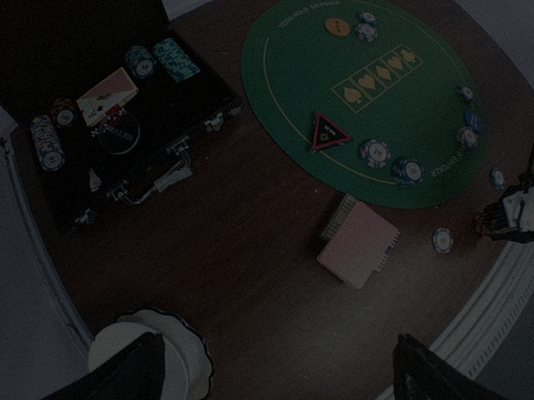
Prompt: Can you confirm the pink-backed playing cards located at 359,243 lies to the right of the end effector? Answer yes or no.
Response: yes

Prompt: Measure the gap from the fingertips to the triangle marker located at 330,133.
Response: 33.3cm

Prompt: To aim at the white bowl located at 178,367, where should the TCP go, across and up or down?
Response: left: 9.9cm, down: 15.8cm

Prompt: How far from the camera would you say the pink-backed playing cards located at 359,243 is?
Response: 32.3cm

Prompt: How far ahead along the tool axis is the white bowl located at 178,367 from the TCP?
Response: 9.0cm

